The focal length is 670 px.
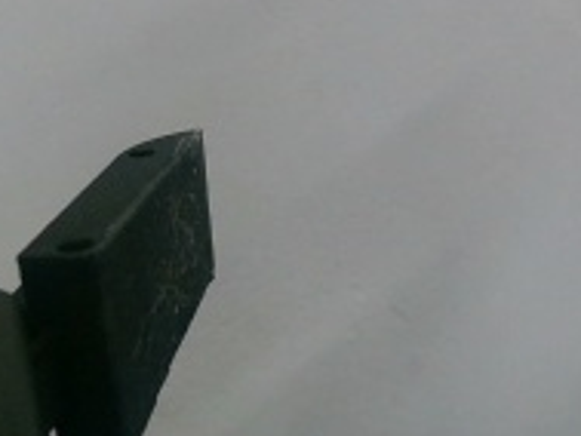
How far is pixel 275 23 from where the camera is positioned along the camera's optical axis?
214 mm

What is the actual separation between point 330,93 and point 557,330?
0.096 meters

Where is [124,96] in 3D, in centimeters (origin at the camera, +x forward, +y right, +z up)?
(20.7, -4.9, 3.7)

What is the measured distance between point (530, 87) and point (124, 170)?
0.487 feet

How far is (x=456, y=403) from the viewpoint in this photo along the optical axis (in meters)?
0.172

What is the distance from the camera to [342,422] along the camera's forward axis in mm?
172

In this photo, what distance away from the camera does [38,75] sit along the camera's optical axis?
21.1 centimetres

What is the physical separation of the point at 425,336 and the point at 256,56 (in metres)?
0.100

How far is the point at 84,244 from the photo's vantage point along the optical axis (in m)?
0.079

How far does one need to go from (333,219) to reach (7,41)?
0.115 meters

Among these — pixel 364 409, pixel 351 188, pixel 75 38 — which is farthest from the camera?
pixel 75 38

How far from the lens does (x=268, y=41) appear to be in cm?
21.2

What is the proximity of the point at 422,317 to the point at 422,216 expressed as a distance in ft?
0.096

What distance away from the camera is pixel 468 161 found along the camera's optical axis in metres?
0.195

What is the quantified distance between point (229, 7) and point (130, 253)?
151mm

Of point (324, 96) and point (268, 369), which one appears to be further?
point (324, 96)

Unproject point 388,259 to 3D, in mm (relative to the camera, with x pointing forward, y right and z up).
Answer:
(186, 28, -12)

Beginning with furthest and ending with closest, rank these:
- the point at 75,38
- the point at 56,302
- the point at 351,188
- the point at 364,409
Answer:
1. the point at 75,38
2. the point at 351,188
3. the point at 364,409
4. the point at 56,302

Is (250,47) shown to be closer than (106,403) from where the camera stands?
No

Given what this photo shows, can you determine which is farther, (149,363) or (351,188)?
(351,188)

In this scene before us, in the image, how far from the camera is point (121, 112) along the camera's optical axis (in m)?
0.206

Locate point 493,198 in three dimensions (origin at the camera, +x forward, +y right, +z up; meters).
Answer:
(0.190, 0.060, 0.006)

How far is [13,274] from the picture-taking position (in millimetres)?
190
